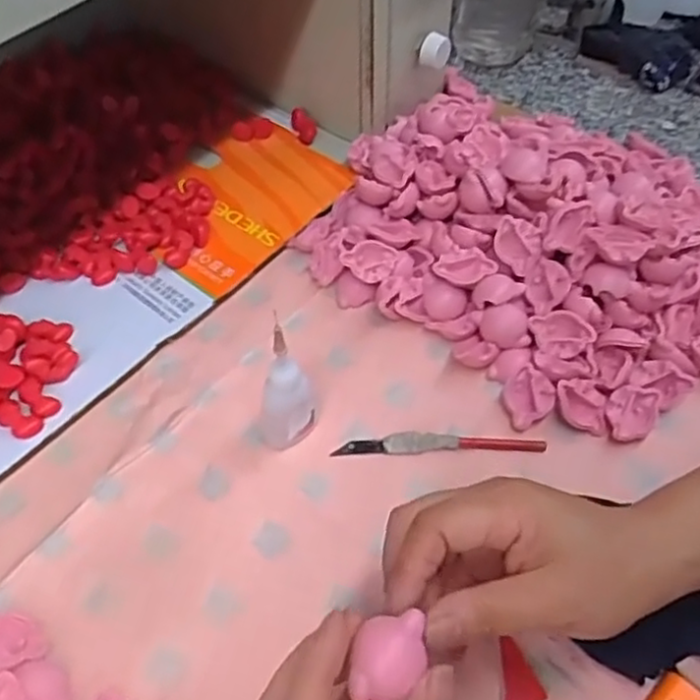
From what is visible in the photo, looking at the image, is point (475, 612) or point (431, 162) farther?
point (431, 162)

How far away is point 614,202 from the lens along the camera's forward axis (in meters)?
0.440

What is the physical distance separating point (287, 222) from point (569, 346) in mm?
210

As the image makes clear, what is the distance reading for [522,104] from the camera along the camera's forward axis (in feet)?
1.951

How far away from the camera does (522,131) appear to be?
1.717 ft

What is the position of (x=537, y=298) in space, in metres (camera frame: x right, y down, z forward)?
(0.115, -0.032, 0.435)

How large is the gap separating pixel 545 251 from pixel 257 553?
24.3 centimetres

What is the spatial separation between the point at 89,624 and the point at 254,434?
13.0 centimetres

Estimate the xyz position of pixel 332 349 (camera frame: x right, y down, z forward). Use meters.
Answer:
(-0.011, -0.001, 0.452)

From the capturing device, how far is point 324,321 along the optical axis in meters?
0.462

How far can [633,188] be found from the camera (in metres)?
0.450

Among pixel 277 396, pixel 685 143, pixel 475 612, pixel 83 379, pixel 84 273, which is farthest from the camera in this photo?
pixel 685 143

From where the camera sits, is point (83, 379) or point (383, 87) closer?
point (83, 379)

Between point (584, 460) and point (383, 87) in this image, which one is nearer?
point (584, 460)

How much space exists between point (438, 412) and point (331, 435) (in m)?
0.067

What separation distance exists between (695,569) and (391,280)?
233mm

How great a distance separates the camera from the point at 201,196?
49.6 cm

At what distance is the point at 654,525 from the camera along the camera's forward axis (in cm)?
30.9

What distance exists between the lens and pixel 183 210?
0.494 m

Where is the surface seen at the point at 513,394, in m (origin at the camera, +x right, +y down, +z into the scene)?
(0.097, 0.026, 0.424)

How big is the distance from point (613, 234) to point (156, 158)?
0.328m

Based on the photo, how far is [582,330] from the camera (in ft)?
1.362

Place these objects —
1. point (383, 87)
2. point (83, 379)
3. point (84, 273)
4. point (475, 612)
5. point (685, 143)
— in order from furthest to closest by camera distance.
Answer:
point (685, 143)
point (383, 87)
point (84, 273)
point (83, 379)
point (475, 612)
